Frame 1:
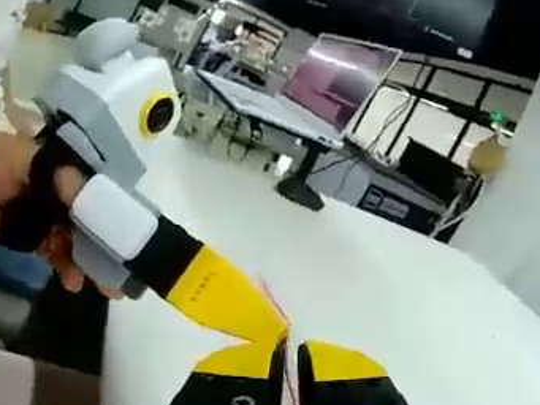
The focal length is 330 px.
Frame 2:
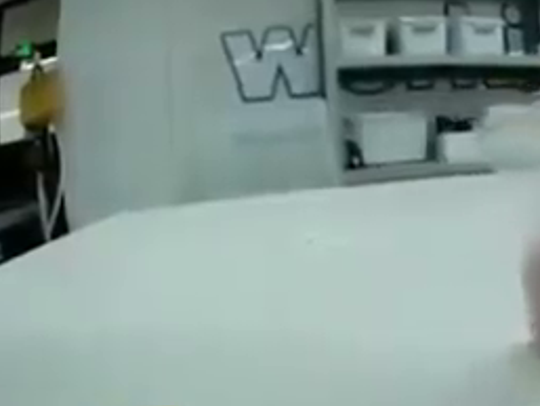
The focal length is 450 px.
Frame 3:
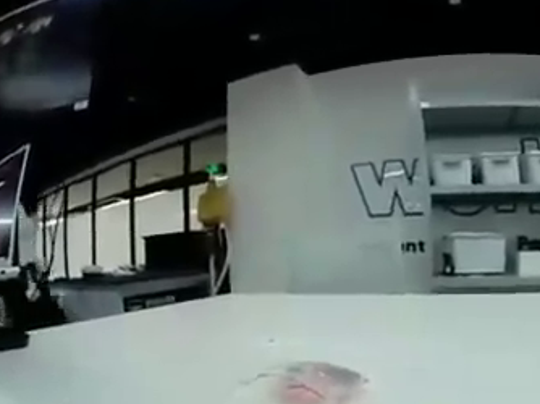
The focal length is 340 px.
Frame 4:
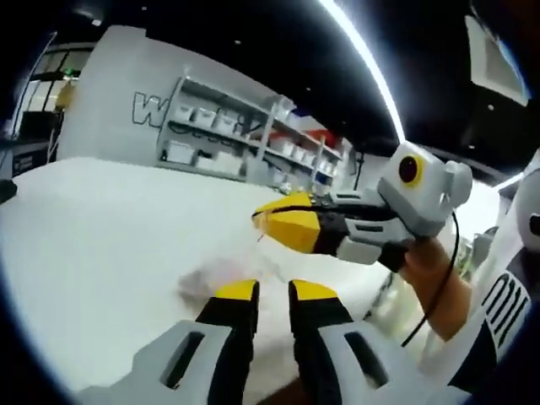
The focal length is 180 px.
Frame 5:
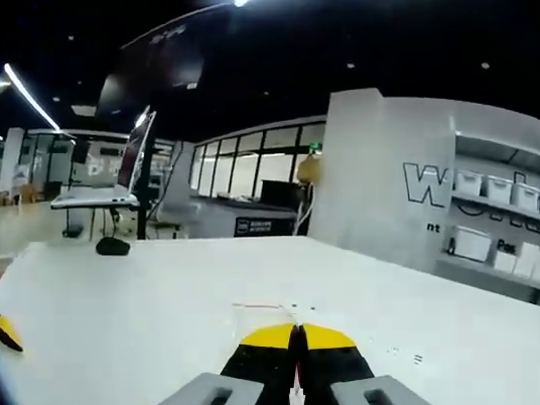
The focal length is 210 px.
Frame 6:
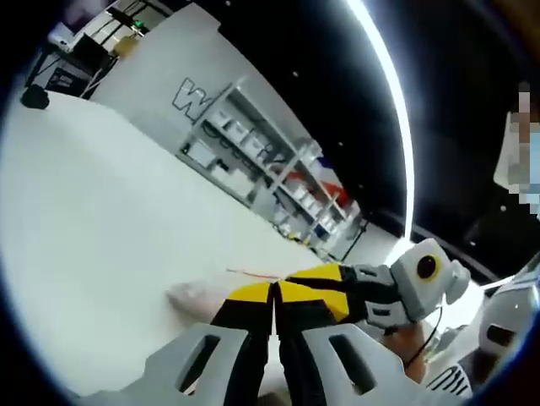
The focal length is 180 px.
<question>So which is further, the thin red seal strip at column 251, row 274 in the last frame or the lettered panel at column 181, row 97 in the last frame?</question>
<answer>the lettered panel</answer>
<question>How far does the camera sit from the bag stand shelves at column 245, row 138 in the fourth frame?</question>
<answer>about 2.56 metres</answer>
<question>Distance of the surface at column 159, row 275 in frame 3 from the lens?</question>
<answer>about 2.59 metres</answer>
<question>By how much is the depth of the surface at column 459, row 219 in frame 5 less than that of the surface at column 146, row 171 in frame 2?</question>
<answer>1.01 metres</answer>
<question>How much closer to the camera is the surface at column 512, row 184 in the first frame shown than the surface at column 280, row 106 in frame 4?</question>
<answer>0.64 metres</answer>
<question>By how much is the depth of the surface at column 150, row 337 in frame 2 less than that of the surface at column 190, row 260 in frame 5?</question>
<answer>0.22 metres</answer>
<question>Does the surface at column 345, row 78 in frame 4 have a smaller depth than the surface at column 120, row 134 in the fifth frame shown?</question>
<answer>yes</answer>
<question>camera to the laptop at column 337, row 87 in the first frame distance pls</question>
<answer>about 0.73 metres</answer>
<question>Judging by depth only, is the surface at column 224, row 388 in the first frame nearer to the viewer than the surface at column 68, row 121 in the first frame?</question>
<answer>yes</answer>
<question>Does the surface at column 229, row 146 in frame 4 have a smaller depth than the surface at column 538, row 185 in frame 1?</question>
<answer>no</answer>
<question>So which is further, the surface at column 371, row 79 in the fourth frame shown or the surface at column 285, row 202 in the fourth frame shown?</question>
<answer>the surface at column 371, row 79 in the fourth frame shown</answer>
